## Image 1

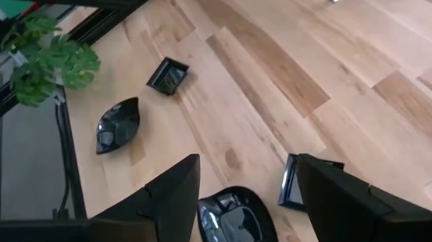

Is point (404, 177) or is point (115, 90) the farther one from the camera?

point (115, 90)

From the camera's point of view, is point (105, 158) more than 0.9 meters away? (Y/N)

N

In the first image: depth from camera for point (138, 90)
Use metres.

0.478 meters

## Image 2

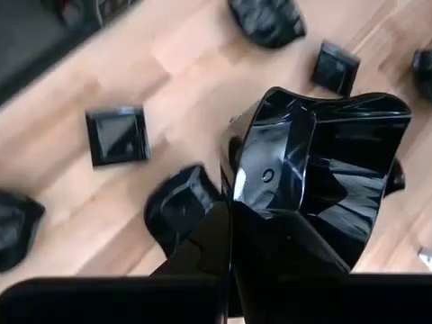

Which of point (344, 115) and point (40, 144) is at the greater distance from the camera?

point (40, 144)

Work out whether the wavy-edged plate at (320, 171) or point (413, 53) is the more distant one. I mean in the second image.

point (413, 53)

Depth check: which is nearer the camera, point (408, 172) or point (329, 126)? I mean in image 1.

point (408, 172)

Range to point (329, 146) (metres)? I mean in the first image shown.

0.300 meters

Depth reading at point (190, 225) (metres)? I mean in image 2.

0.326 meters

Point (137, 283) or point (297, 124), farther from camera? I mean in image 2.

point (297, 124)

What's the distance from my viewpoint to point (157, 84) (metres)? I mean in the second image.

0.348 meters

